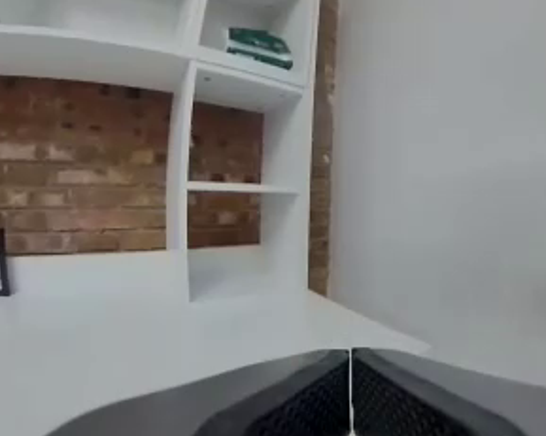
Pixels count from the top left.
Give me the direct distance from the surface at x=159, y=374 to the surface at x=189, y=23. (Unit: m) 0.632 m
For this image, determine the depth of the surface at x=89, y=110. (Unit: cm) 74.5 cm
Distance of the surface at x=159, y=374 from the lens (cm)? 37.3 cm
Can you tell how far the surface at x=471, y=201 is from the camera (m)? 0.606 m
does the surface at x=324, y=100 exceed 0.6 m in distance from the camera yes
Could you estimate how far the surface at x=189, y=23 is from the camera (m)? 0.536 m
